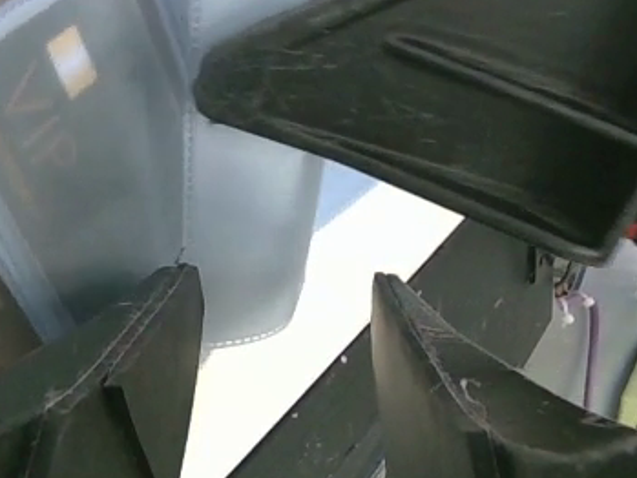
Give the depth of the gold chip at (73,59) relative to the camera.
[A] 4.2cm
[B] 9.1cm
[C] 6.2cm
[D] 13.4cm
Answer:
[D]
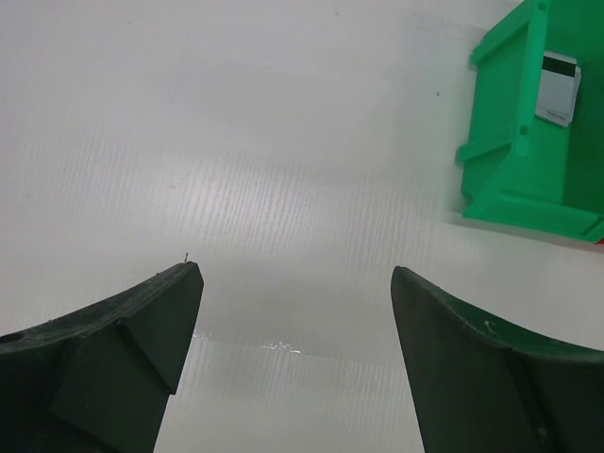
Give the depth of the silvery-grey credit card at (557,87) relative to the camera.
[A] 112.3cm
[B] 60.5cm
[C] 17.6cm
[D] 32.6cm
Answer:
[D]
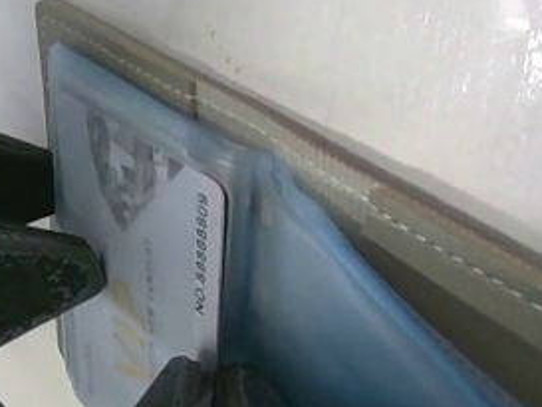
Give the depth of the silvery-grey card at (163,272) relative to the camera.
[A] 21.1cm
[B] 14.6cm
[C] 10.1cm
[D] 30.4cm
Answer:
[B]
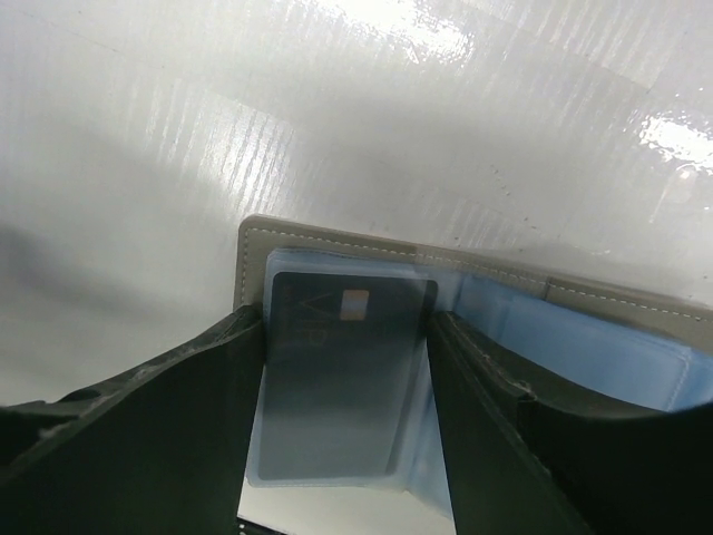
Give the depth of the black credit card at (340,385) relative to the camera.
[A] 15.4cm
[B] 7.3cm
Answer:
[A]
